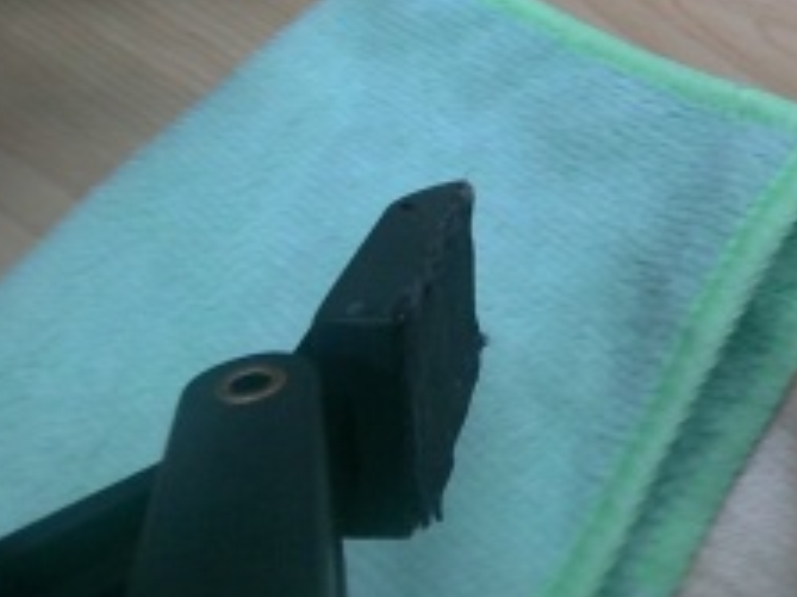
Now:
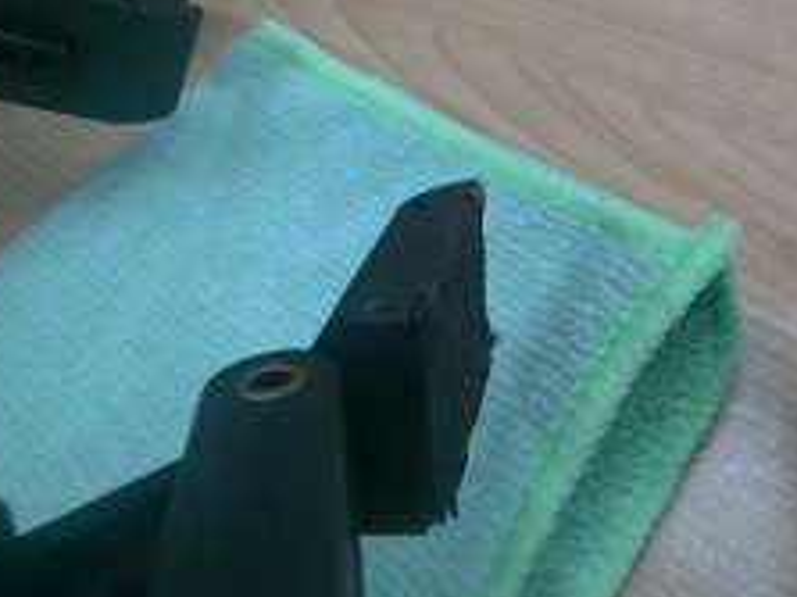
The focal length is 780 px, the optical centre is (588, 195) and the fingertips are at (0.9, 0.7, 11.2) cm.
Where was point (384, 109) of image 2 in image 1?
[520, 12]
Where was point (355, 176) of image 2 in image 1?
[494, 72]
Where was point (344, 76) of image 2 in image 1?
out of view
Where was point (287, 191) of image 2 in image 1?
[426, 86]
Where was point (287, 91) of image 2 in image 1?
out of view
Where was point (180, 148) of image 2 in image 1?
[318, 48]
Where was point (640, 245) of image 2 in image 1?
[782, 124]
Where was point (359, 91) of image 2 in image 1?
out of view
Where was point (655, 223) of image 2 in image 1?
[794, 108]
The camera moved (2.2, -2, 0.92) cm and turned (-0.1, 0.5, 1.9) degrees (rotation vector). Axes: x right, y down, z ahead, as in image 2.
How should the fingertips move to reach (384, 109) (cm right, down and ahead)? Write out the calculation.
Same point in image 1: (520, 12)
Lens distortion: small
With the camera's turn undone = (520, 12) rotated by (0.1, -0.5, -1.9) degrees = (507, 13)
Shift in x = 507 - 384 = 123 px
Pixels from centre = 507 - 588 = -81 px
Depth = (focal length * move right - pixels from centre * move ahead) / shift = (780 * 2.2 - (-81) * 0.92) / 123 = (1716 - (-74.52)) / 123 = 1790.52 / 123 = 14.6 cm
Right of the camera = (x - centre x) * depth / focal length = (384 - 588) * 14.6 / 780 = -3.8 cm
Down from the camera = (y - centre y) * depth / focal length = (109 - 195) * 14.6 / 780 = -1.6 cm
From the fingertips = (right, down, depth) - fingertips = (-3.8, -1.6, 14.6) - (0.9, 0.7, 11.2) = (-4.7, -2.3, 3.4) cm
Between the fingers? no
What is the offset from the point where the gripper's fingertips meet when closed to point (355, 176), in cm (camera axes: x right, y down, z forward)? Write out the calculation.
Same point in image 1: (494, 72)
Lens distortion: small
With the camera's turn undone = (494, 72) rotated by (0.1, -0.5, -1.9) degrees = (483, 74)
Shift in x = 483 - 355 = 128 px
Pixels from centre = 483 - 588 = -105 px
Depth = (focal length * move right - pixels from centre * move ahead) / shift = (780 * 2.2 - (-105) * 0.92) / 128 = (1716 - (-96.6)) / 128 = 1812.6 / 128 = 14.2 cm
Right of the camera = (x - centre x) * depth / focal length = (355 - 588) * 14.2 / 780 = -4.2 cm
Down from the camera = (y - centre y) * depth / focal length = (176 - 195) * 14.2 / 780 = -0.3 cm
From the fingertips = (right, down, depth) - fingertips = (-4.2, -0.3, 14.2) - (0.9, 0.7, 11.2) = (-5.1, -1.0, 3.0) cm
Between the fingers? no
